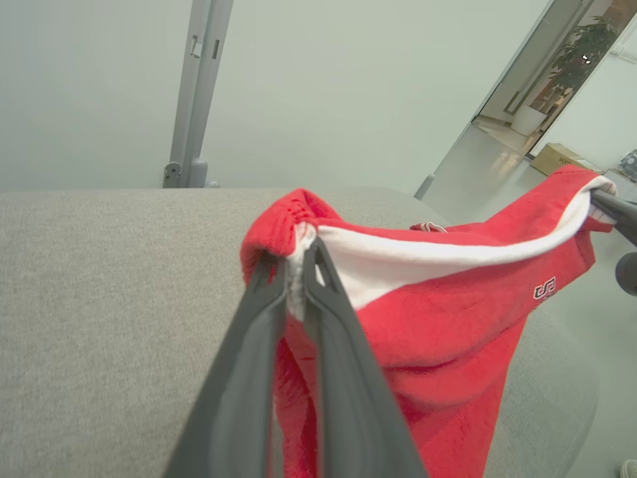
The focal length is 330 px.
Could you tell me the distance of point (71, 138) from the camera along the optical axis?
531mm

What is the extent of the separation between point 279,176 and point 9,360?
0.760 meters

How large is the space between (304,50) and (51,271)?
0.655 metres

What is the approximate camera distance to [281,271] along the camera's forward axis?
0.273 feet

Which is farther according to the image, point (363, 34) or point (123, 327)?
point (363, 34)

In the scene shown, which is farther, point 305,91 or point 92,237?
point 305,91

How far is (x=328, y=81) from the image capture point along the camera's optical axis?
773mm

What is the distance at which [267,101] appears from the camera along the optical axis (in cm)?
72.3

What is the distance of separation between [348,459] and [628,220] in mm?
288

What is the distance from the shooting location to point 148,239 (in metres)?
0.318

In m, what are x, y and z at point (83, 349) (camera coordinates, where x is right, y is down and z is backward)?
(-0.170, 0.081, -0.217)

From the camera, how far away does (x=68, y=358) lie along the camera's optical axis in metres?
0.209

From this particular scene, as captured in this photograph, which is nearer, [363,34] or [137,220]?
[137,220]

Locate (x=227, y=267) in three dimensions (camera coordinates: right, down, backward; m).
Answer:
(-0.094, 0.030, -0.330)

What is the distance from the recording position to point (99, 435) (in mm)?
187

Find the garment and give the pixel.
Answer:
(442, 332)

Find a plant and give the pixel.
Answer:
[576, 59]

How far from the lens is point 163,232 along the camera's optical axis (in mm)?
336

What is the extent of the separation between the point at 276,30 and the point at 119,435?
70.0 centimetres
